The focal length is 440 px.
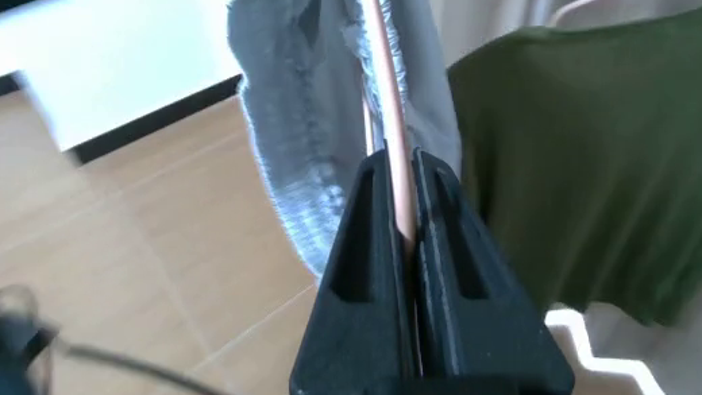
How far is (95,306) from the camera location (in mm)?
1328

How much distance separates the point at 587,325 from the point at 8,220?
1.88 meters

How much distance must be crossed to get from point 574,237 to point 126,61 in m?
1.83

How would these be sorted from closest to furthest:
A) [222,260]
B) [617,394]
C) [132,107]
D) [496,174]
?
[496,174], [617,394], [222,260], [132,107]

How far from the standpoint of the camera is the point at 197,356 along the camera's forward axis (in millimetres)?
1195

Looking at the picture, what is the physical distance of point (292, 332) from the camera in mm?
1203

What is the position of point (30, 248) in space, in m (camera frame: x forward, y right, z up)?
(1.495, -1.064, -0.170)

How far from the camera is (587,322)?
1.06m

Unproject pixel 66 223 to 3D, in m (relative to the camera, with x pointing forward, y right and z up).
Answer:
(1.543, -0.977, -0.088)

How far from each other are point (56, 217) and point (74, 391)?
0.66m

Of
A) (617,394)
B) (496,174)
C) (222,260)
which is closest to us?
(496,174)

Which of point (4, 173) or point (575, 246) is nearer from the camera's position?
point (575, 246)

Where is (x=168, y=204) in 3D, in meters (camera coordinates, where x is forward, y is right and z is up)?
(1.533, -0.628, -0.023)

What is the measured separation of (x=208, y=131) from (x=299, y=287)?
2.620ft

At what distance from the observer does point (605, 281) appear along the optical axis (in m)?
0.66

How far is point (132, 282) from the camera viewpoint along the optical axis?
136.1 cm

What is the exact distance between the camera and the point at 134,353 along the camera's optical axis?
122.2cm

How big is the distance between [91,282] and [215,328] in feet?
1.50

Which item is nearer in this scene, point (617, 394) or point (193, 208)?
point (617, 394)

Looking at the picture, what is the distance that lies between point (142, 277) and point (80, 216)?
394 mm

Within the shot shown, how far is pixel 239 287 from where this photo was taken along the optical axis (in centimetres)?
130.4

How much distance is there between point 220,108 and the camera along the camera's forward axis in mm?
1809

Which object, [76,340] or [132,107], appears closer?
[76,340]
